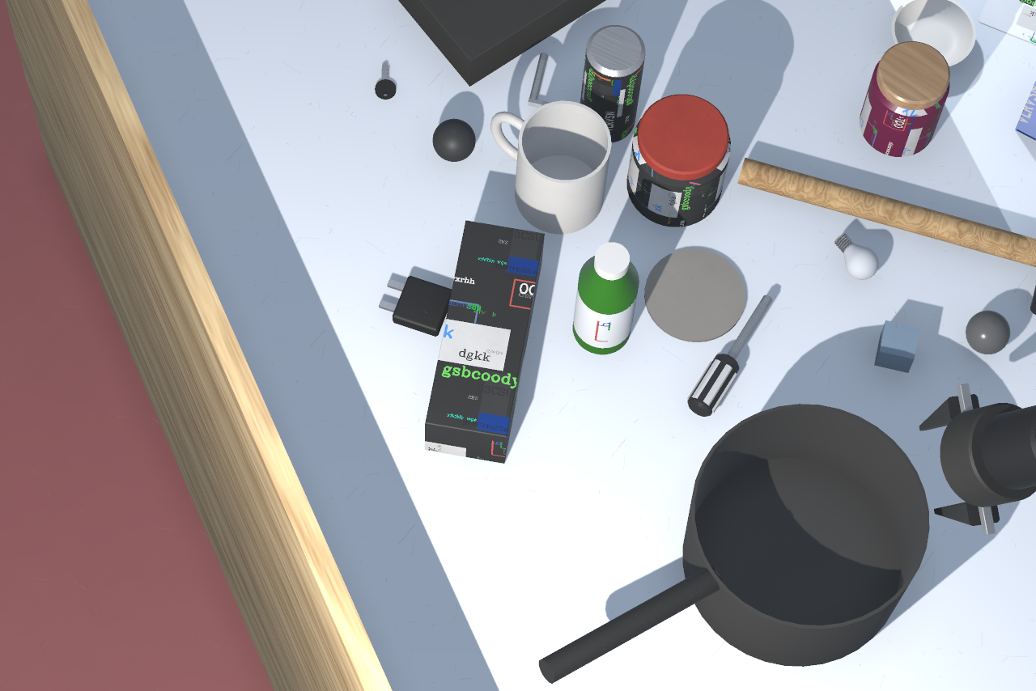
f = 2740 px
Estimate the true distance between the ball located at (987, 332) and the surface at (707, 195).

I get 0.28m.

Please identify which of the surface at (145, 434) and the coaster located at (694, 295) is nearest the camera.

The coaster located at (694, 295) is closer.

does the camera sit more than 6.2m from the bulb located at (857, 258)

no

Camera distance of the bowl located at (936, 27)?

I'd estimate 2.61m.

